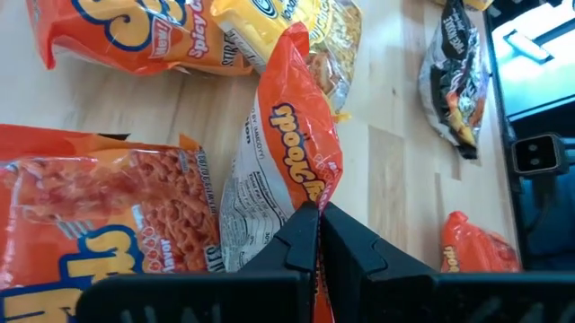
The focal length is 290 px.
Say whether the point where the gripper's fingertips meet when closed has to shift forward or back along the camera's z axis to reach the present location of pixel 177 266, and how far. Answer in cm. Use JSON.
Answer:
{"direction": "forward", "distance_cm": 1.9}

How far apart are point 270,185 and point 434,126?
25.7 centimetres

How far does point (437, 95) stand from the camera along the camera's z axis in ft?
0.91

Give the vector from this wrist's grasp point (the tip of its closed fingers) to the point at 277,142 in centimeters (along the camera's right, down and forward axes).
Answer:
(-1.5, -2.7, 0.1)

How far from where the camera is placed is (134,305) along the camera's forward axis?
36mm

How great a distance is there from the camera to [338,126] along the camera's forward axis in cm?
25.3

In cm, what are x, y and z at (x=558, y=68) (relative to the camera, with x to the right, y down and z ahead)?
(210.7, -75.2, 226.2)

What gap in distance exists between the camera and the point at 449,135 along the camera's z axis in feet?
0.99

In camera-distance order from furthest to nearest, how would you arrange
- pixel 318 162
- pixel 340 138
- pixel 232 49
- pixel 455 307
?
pixel 340 138 > pixel 232 49 > pixel 318 162 > pixel 455 307

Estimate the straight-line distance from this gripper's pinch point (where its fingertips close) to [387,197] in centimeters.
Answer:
16.9

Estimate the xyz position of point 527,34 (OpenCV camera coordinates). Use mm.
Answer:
(2161, -1181, 2616)

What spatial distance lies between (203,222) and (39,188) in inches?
2.59

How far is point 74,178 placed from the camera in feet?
0.37

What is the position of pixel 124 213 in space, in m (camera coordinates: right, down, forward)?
(-0.069, 0.021, 0.121)

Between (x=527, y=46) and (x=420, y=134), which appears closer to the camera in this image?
(x=420, y=134)

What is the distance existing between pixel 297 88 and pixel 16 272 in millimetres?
113

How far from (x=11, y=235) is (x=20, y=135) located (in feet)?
0.13

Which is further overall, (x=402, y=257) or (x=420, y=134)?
(x=420, y=134)

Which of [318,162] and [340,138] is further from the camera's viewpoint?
[340,138]

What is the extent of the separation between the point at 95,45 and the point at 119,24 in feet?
0.05

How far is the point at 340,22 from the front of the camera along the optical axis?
0.23 meters

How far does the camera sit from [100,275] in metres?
0.11

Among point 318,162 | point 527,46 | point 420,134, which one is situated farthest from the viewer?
point 527,46

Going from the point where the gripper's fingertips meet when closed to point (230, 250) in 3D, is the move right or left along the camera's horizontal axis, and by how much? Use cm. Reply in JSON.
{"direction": "left", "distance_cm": 3.9}

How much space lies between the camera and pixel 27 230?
9.9cm

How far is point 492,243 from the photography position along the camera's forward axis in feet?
0.80

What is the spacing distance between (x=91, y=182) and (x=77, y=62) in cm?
9.5
